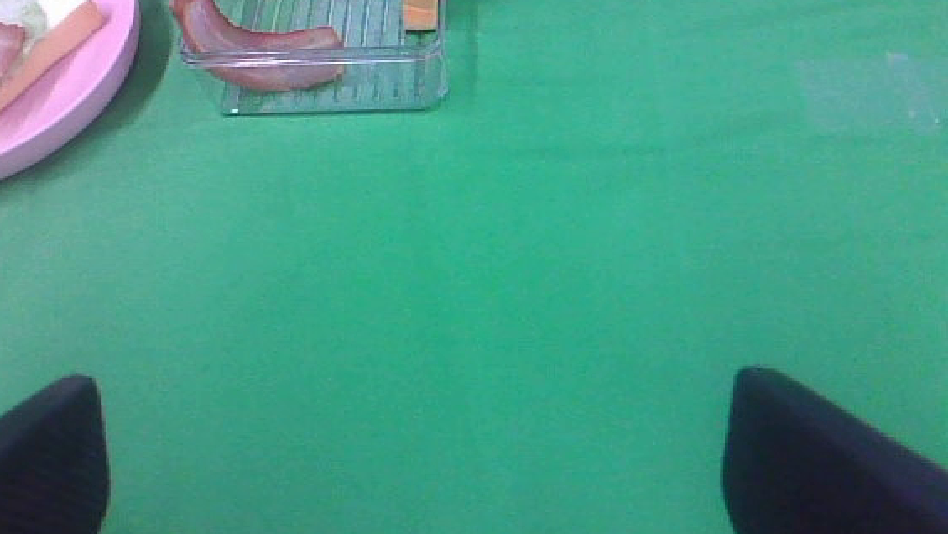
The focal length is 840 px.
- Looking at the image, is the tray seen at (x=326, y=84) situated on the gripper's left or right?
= left
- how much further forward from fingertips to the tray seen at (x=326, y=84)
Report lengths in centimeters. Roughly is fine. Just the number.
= 33
